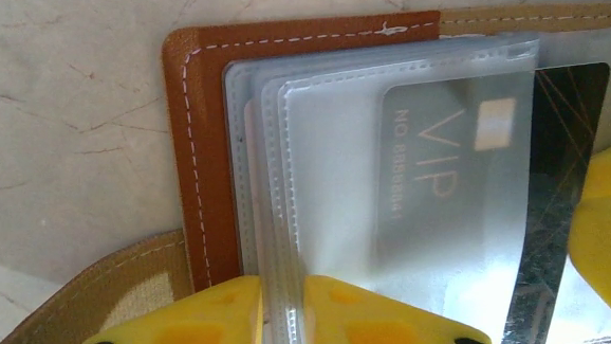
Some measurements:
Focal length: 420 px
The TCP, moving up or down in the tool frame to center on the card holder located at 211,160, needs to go 0.033 m up.
